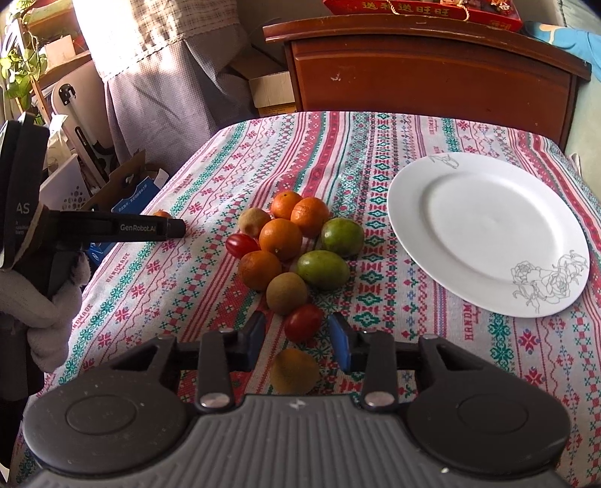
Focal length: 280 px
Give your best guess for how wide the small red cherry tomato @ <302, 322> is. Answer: 2.7 cm
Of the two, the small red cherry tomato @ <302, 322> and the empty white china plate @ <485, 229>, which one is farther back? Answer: the empty white china plate
